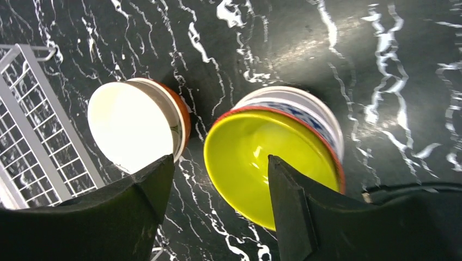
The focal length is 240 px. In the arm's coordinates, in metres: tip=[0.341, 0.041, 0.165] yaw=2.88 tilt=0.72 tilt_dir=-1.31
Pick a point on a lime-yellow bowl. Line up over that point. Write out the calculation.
Lime-yellow bowl: pixel (250, 134)
Spot straight below the gripper: (256, 130)
Gap right in the picture ≈ -0.006 m
Gap up in the picture ≈ -0.006 m
Picture right, in the arm's axes = (cos(yaw), sin(yaw)) = (cos(2.88), sin(2.88)) = (-0.966, 0.259)
Picture up, in the arm's axes = (-sin(yaw), cos(yaw)) = (-0.259, -0.966)
Move = gap right × picture right + gap up × picture up = -0.006 × (-0.966, 0.259) + (-0.006) × (-0.259, -0.966) = (0.007, 0.004) m
Goal = tip + move = (0.341, 0.041) + (0.007, 0.004) = (0.348, 0.045) m
Distance to move = √(0.007² + 0.004²) = 0.008 m
Already lined up (within 0.02 m)? 0.008 < 0.02, so yes
